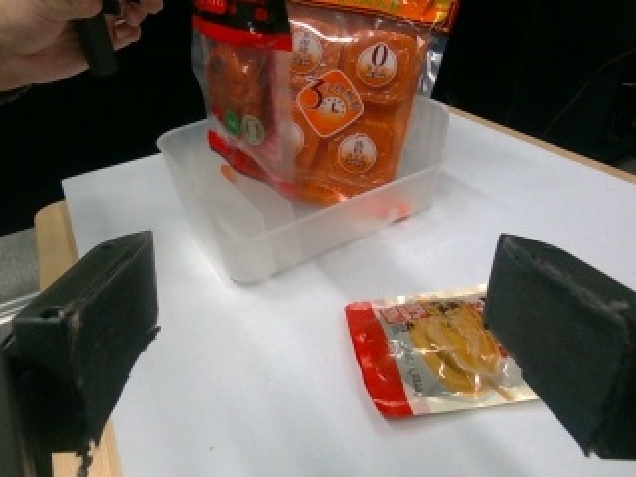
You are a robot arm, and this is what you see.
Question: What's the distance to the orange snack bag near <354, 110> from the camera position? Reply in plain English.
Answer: Around 398 mm.

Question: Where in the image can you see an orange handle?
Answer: I can't answer that: there isn't an orange handle in the photo.

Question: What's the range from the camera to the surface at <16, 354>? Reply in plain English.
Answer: Estimated at 59 mm.

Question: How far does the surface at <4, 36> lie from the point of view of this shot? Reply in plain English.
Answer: Depth: 295 mm.

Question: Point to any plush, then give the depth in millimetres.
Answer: The camera can't see the plush from here.

